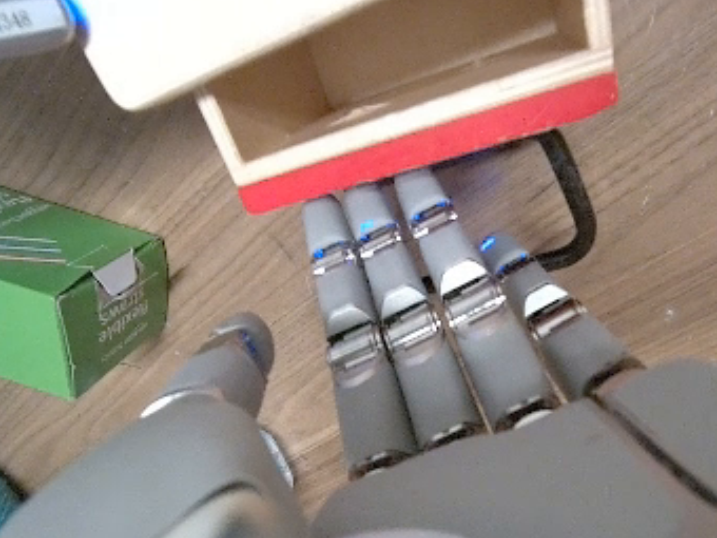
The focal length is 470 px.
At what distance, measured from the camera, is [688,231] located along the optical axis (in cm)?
21.1

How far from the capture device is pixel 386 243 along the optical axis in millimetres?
137

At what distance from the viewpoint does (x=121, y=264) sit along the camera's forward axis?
27.1 centimetres

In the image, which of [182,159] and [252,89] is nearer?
[252,89]

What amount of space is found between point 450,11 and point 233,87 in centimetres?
10.2

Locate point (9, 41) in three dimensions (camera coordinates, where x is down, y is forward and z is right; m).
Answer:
(-0.052, 0.139, -0.087)

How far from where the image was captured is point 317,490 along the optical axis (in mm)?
354

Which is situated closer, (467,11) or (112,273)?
(467,11)

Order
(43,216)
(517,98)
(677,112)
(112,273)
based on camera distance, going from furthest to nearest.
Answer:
(43,216)
(112,273)
(677,112)
(517,98)

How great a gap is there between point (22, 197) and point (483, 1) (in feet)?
0.919

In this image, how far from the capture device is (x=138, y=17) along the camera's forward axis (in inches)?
5.69

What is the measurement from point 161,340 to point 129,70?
0.219 metres

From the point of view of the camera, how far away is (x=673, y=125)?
7.81 inches

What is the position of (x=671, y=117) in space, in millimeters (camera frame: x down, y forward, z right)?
(-61, 197, 138)

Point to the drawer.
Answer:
[389, 89]

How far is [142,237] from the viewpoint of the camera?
0.965 feet

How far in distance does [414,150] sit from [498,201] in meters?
0.108

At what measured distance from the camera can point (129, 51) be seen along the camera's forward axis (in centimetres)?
14.8
